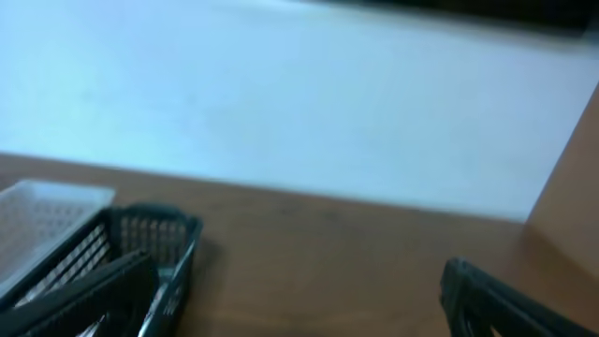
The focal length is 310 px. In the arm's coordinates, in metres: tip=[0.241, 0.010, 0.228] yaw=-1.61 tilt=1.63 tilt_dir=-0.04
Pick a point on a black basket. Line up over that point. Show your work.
Black basket: pixel (165, 238)
Going straight down, the gripper lands: below the image
Gap right in the image ≈ -0.155 m
Gap up in the image ≈ 0.244 m
Image right, in the arm's axes = (cos(yaw), sin(yaw)) = (cos(-1.61), sin(-1.61)) = (-0.039, -0.999)
Image up, in the arm's axes = (-sin(yaw), cos(yaw)) = (0.999, -0.039)
Move = gap right × image right + gap up × image up = -0.155 × (-0.039, -0.999) + 0.244 × (0.999, -0.039) = (0.250, 0.145) m
Goal = tip + move = (0.241, 0.010) + (0.250, 0.145) = (0.491, 0.155) m
Distance to move = √(0.250² + 0.145²) = 0.289 m
Lined up before the move (within 0.02 m)? 0.289 ≥ 0.02, so no
